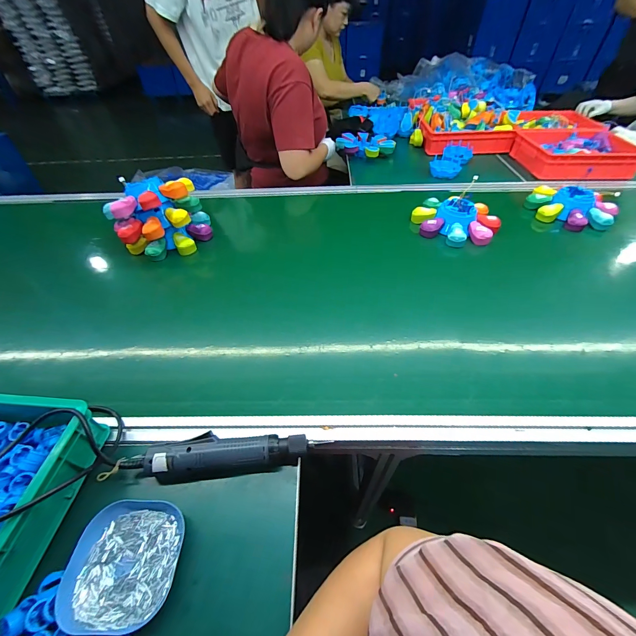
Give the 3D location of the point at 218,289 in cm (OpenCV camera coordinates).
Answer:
(-81.2, -23.2, 248.8)

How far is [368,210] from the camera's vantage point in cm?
184.4

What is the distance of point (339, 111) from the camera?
1986 mm

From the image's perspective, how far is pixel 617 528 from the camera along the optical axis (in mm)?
1075

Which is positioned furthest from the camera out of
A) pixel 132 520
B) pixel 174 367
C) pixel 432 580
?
pixel 174 367

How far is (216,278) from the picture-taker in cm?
243.0

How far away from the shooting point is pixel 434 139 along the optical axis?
4.033ft

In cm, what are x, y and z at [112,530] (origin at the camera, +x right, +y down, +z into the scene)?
(-27.2, 28.2, 40.5)

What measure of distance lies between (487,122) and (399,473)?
1460mm

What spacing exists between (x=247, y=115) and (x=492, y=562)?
4.253 ft

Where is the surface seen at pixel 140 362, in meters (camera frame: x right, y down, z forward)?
(-0.342, 0.087, 0.590)

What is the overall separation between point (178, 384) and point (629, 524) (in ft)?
5.123

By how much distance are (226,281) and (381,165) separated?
1618 mm

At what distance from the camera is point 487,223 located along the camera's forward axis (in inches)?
33.39

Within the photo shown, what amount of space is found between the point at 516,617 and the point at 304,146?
3.835ft

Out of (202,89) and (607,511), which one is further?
(202,89)

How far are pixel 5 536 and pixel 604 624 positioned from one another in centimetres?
53.7

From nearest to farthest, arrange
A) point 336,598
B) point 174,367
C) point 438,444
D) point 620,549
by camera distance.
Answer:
point 336,598 → point 438,444 → point 174,367 → point 620,549

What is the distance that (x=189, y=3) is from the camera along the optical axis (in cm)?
124.3

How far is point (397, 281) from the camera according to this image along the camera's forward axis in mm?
2001

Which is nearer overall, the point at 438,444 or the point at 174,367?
the point at 438,444

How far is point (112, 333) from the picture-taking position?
1546 mm

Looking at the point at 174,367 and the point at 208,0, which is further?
the point at 208,0
